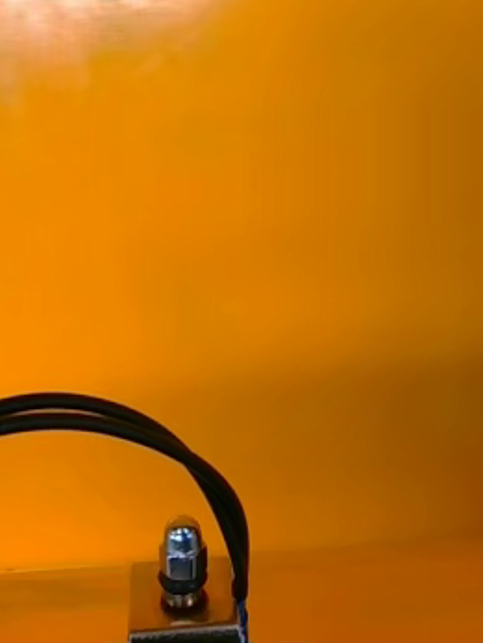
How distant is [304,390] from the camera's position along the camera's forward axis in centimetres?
18.4

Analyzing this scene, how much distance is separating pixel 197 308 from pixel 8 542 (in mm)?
87

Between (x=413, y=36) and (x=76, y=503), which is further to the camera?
(x=76, y=503)

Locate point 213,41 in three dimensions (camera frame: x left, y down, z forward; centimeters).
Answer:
(0.6, -5.9, 15.2)

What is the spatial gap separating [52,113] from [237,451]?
0.095 m

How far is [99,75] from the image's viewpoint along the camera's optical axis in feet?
0.504

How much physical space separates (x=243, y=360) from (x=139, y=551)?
65 mm

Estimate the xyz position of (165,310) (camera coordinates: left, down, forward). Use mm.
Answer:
(18, -3, 175)

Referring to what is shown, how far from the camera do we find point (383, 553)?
202 millimetres

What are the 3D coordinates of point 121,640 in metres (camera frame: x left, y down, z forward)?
(0.030, 0.080, 0.179)

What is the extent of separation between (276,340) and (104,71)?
0.241 feet

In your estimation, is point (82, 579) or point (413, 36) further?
point (82, 579)

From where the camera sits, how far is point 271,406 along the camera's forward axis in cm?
18.6

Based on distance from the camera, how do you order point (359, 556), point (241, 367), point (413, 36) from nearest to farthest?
point (413, 36)
point (241, 367)
point (359, 556)

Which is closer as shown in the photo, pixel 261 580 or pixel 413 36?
pixel 413 36

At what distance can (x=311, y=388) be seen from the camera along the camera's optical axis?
0.184m

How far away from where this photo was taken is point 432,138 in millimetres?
162

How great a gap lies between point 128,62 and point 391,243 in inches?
2.81

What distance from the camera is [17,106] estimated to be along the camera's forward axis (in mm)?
155

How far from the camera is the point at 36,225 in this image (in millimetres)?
165

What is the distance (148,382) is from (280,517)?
2.10 inches

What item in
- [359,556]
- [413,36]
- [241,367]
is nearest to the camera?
[413,36]

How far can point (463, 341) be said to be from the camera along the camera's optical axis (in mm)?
181
